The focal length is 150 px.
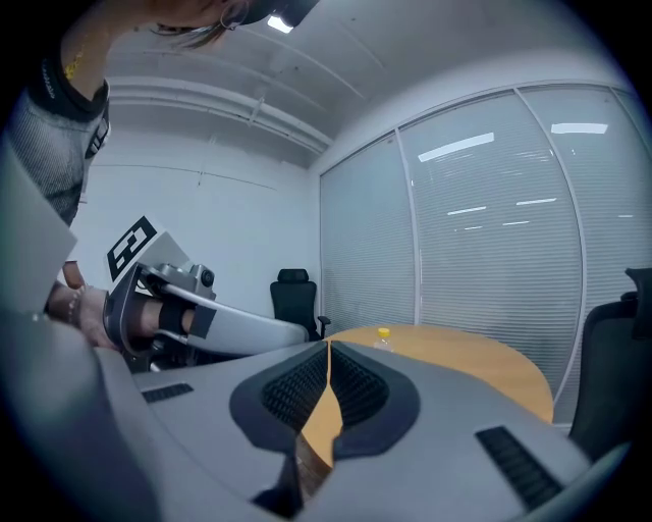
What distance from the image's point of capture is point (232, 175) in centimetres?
145.2

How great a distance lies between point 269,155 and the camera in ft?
5.676

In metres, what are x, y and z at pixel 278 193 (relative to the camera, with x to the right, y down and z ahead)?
(-0.618, -0.875, 1.803)

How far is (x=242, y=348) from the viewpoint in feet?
0.281

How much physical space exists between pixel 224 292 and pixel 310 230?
4.050ft

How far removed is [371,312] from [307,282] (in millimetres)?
816

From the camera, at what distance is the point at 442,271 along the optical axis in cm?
88.1

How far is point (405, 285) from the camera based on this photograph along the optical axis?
42.20 inches

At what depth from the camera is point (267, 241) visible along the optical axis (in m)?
1.700

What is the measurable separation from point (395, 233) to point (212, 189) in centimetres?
185.2

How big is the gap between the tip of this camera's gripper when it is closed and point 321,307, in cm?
175.8

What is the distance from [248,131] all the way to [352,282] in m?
2.320

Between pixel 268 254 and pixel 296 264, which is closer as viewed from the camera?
pixel 268 254

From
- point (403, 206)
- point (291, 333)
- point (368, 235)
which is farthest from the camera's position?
point (368, 235)

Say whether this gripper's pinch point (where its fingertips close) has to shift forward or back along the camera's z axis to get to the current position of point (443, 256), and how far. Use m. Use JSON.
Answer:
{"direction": "forward", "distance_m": 0.772}

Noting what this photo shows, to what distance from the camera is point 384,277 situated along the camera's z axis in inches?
47.62

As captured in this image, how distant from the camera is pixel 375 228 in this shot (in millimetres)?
1287

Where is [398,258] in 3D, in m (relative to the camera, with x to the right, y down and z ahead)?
(0.549, -0.030, 1.124)

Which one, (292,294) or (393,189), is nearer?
(393,189)

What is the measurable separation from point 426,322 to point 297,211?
1.851 metres

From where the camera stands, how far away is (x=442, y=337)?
2.274ft

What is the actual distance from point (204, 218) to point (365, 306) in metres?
1.793

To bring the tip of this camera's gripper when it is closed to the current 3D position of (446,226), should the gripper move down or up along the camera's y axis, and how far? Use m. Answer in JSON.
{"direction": "up", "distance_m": 0.290}

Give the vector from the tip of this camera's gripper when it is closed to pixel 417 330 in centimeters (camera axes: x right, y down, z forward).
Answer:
(58.2, 38.6, 75.4)

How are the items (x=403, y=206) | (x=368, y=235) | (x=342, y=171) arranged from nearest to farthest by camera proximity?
(x=403, y=206), (x=368, y=235), (x=342, y=171)

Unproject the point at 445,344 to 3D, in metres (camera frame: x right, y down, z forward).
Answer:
(0.604, 0.418, 0.619)

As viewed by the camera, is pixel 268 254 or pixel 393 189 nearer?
pixel 393 189
